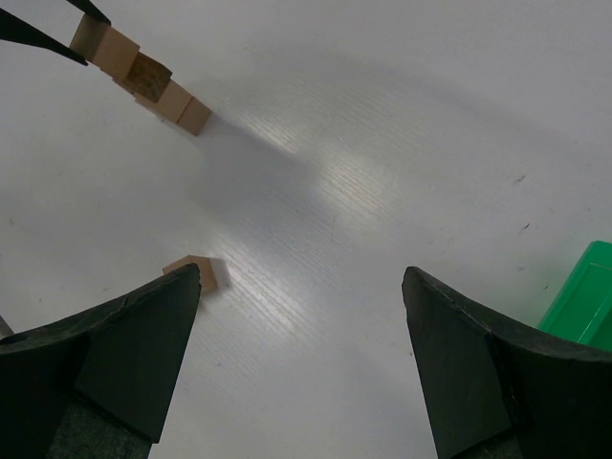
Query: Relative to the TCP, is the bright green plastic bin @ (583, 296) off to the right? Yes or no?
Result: yes
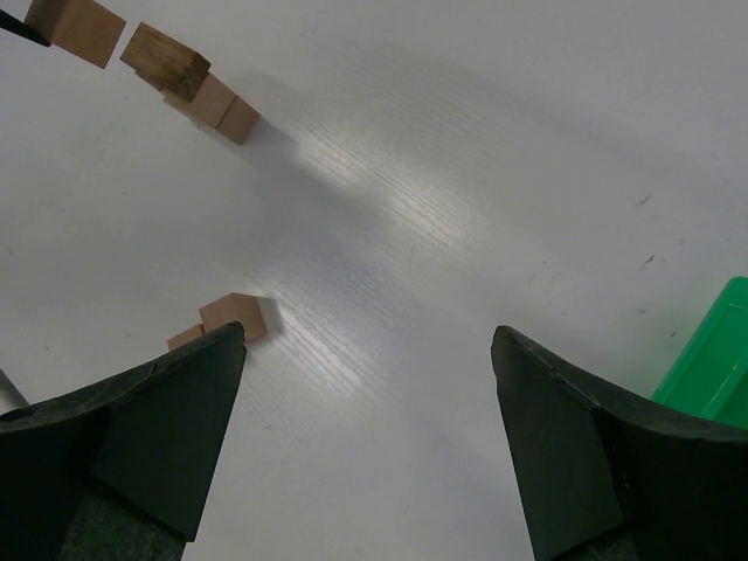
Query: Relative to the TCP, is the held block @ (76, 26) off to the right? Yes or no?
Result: no
